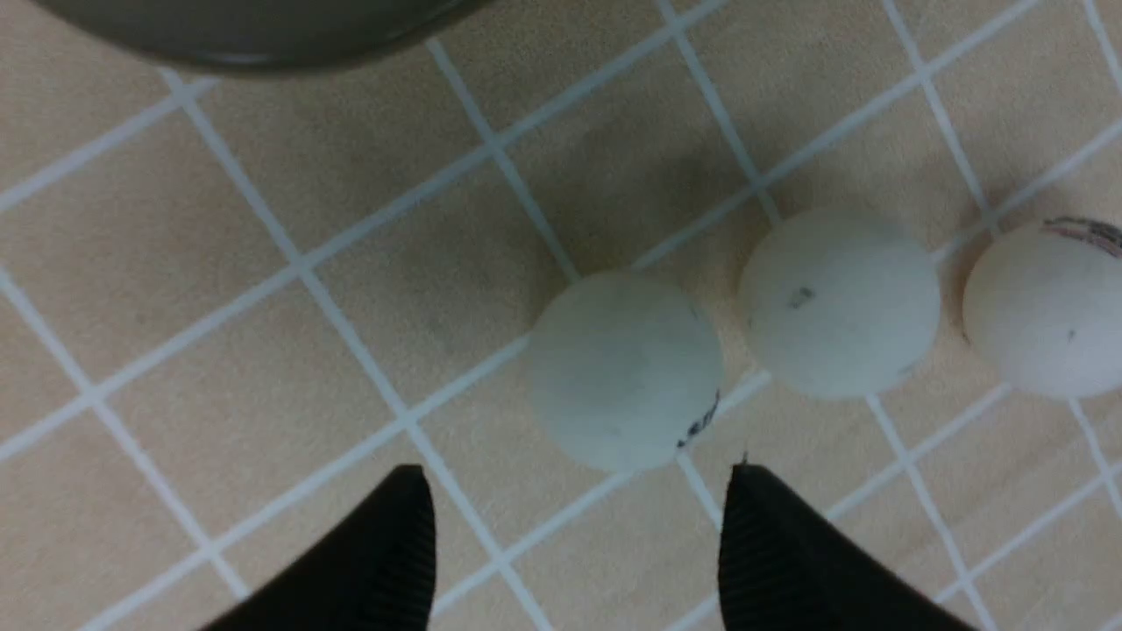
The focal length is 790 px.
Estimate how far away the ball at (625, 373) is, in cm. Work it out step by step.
Real span ~ 3.8 cm
Opposite edges: (625, 272), (625, 471)
Span in pixels = 471 - 272 = 199 px
Distance = focal length * real span / span in pixels = 790 * 3.8 / 199 = 15.1 cm
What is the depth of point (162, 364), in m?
0.162
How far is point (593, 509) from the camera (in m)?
0.183
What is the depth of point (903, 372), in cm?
15.6
